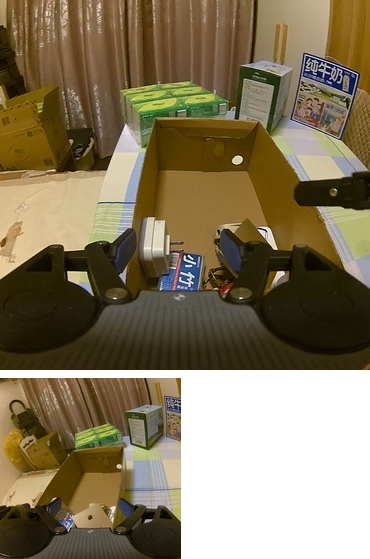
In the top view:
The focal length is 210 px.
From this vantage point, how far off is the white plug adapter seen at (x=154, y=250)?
Estimated at 9.0 in.
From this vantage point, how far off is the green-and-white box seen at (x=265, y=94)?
Estimated at 21.4 in.
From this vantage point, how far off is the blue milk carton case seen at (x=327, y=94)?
Estimated at 23.5 in.
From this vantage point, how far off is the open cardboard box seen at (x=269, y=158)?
Estimated at 14.2 in.
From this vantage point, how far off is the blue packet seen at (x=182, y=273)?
Estimated at 10.4 in.
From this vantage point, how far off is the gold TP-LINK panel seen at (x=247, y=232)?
Estimated at 11.1 in.
